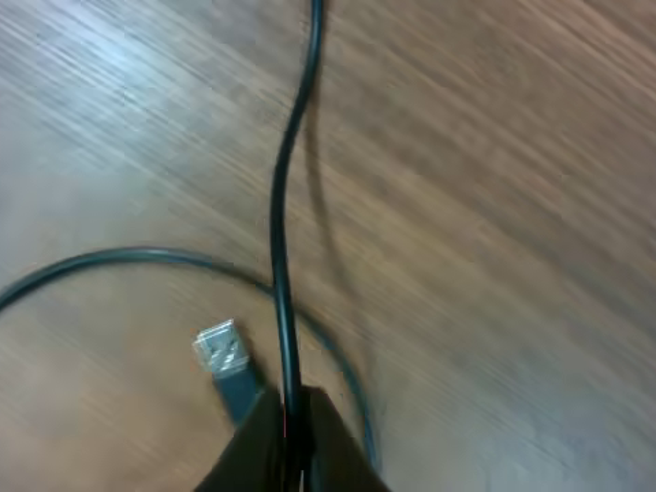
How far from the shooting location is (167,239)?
128mm

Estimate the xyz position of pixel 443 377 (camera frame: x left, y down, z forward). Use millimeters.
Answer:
(-34, 39, 134)

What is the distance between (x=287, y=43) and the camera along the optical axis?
0.411ft

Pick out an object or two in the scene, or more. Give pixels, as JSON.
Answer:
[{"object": "cable", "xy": [278, 274]}]

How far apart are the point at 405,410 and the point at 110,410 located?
0.295 ft

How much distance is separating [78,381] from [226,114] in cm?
9.3

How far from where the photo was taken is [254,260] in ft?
0.42

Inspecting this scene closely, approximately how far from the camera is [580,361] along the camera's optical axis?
136 millimetres

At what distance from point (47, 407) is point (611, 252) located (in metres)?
0.17

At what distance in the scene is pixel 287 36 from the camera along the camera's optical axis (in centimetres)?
12.5

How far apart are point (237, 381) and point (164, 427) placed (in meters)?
0.03

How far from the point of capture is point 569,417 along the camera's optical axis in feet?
0.45

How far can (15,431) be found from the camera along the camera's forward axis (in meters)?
0.13

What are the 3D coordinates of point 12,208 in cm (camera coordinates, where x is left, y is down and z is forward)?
(9.4, -1.1, 12.5)

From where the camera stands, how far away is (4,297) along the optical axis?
127mm
